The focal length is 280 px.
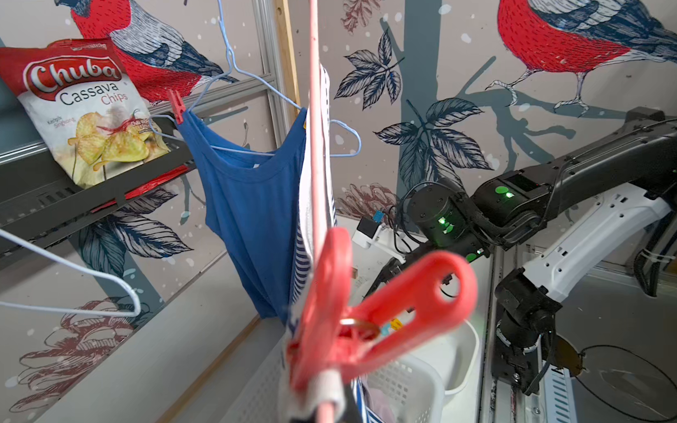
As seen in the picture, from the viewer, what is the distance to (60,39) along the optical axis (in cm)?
45.8

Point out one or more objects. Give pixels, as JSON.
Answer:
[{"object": "red clothespin", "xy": [391, 306]}]

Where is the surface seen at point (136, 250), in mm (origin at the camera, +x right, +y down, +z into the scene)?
(-503, 91, 652)

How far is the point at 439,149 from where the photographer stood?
795 millimetres

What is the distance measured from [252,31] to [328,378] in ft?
3.133

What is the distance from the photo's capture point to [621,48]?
562mm

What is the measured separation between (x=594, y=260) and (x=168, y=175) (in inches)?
29.40

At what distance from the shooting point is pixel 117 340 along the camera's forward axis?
621mm

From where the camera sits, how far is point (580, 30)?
573 millimetres

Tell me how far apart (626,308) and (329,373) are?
2.792 feet

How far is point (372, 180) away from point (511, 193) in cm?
58.0

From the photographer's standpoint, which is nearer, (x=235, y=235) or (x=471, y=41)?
(x=235, y=235)

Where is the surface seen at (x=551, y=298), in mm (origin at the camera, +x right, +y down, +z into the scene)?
(346, 134, 477)

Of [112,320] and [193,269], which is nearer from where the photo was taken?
[112,320]

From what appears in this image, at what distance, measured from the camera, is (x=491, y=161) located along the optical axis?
75.3 cm

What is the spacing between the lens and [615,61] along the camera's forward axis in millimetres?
574

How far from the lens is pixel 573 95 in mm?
622

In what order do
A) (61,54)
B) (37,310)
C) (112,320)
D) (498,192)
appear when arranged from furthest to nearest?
(112,320) → (37,310) → (61,54) → (498,192)
